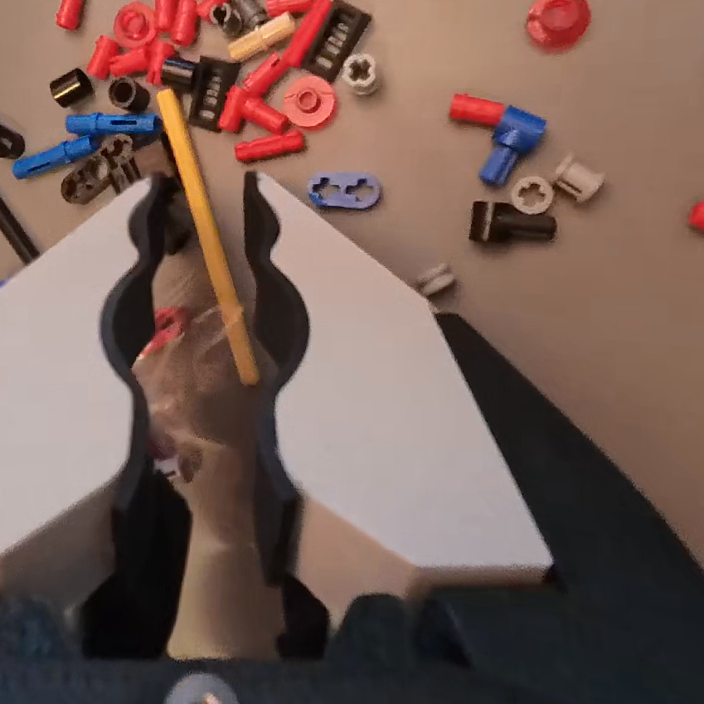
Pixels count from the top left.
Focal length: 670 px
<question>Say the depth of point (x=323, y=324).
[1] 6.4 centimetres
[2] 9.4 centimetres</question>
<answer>2</answer>
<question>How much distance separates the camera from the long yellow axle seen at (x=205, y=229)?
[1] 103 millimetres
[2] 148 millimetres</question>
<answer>2</answer>
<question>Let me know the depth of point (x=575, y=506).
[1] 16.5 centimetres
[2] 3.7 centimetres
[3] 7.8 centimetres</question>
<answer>3</answer>
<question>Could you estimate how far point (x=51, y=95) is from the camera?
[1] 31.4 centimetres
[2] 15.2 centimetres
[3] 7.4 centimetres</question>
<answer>2</answer>
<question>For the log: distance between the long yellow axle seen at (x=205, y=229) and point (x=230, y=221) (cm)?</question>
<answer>0.7 centimetres.</answer>
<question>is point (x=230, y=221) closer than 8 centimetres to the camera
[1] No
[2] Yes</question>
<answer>1</answer>
